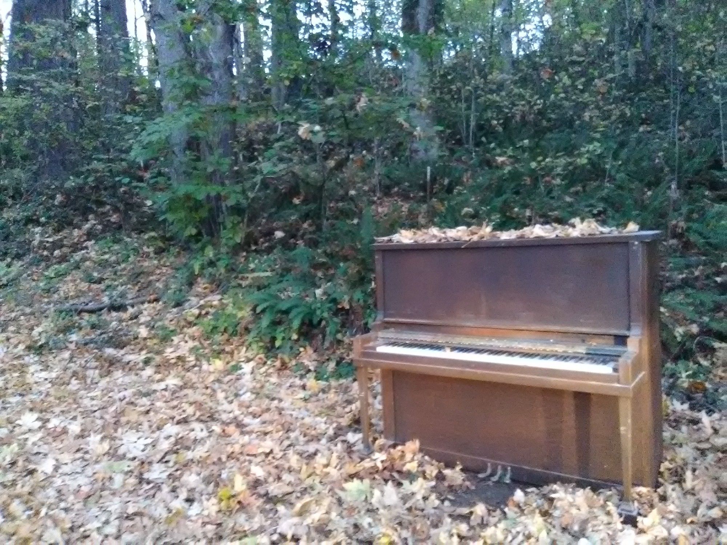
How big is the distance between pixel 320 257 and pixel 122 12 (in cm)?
1136

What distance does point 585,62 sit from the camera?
11883 mm

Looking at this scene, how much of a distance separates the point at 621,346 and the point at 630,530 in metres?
0.96

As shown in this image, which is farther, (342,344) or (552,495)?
(342,344)

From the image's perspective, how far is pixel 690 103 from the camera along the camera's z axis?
10.2m

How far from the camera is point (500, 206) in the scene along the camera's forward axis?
24.9ft

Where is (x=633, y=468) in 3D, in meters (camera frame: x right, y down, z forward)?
(1.57, 1.15, 3.68)

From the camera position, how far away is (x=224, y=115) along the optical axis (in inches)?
316

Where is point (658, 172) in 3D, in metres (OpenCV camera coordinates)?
(3.95, -1.33, 8.44)

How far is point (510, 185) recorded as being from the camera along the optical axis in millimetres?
8484

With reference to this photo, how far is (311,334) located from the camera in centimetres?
677

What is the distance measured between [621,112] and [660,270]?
5353mm

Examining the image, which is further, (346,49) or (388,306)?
(346,49)

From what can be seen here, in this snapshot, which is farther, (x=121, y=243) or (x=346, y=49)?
(x=121, y=243)

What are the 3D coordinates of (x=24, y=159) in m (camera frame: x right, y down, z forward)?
(-6.74, -2.24, 12.55)

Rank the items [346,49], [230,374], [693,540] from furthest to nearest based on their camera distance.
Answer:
[346,49], [230,374], [693,540]

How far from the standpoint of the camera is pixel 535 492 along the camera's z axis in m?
3.83

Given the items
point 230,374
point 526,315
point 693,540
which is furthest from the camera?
point 230,374

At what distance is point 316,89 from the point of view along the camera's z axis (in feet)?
27.4

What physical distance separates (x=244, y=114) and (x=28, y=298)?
13.3 feet

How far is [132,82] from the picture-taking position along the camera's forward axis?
43.2ft

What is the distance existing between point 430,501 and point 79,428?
3102 mm

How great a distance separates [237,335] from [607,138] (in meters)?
6.36
